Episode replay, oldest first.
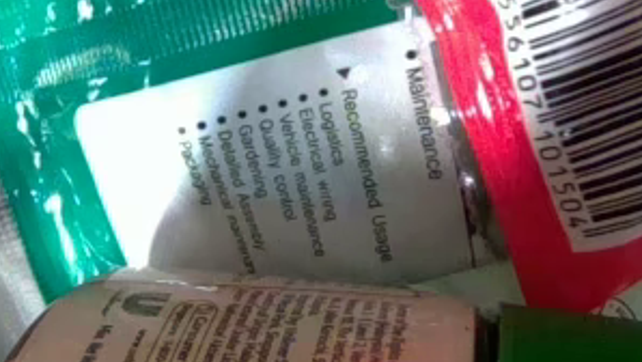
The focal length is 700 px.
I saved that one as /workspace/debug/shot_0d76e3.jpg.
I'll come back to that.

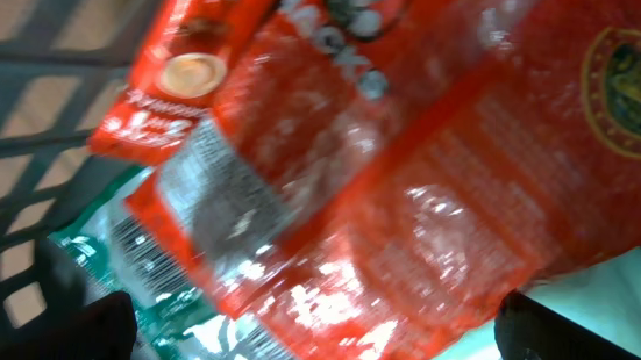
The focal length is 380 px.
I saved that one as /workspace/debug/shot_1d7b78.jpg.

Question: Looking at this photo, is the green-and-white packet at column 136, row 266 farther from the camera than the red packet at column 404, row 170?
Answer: Yes

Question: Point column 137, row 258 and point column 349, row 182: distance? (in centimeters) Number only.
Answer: 11.0

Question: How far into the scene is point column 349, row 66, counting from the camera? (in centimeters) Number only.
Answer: 8.7

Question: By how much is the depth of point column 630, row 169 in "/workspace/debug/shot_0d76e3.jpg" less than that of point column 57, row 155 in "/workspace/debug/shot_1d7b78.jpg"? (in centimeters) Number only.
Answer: 2.2

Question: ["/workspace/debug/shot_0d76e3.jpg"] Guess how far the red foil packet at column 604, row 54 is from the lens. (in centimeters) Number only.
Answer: 9.6

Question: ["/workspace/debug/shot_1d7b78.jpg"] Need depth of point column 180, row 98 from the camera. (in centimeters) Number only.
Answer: 11.0

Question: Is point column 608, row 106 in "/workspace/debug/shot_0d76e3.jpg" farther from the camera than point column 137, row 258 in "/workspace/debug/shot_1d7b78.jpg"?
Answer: No

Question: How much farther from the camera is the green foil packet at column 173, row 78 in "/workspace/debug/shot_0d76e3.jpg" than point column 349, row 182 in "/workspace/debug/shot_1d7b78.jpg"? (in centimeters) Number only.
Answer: 2.1

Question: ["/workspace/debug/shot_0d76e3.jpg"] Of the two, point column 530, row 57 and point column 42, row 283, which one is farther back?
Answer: point column 42, row 283

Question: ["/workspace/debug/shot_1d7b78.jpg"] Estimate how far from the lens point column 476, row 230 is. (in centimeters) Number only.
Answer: 8.8

